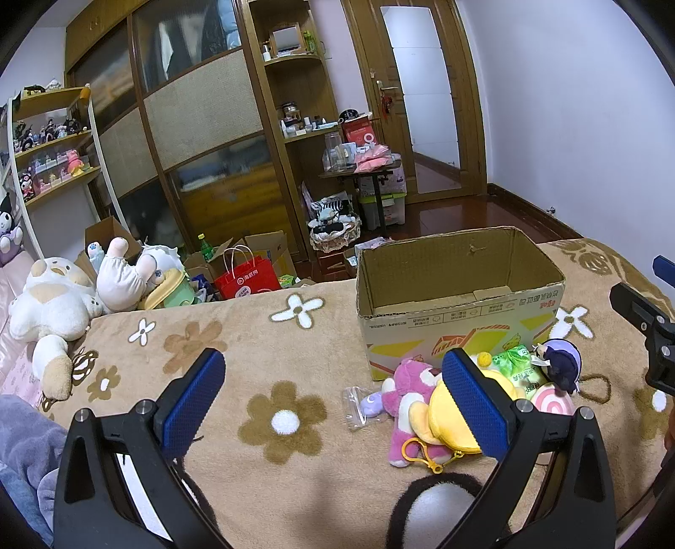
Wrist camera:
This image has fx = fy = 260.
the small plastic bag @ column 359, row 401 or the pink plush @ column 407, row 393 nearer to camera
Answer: The pink plush.
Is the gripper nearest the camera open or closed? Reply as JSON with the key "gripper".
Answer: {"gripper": "open"}
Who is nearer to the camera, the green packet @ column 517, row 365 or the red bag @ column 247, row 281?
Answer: The green packet.
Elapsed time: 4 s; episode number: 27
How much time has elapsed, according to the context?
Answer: 4 s
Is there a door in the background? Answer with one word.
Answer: Yes
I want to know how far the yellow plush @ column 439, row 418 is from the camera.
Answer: Around 175 mm.
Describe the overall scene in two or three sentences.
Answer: A robot gripper is over a tan, flower-patterned blanket in a bedroom, facing an open cardboard box with a pile of colorful soft toys and small items in front of it. Large plush toys sit at the left, near a red bag and some cardboard boxes. A wardrobe, shelves and a wooden door with a glass panel are in the background.
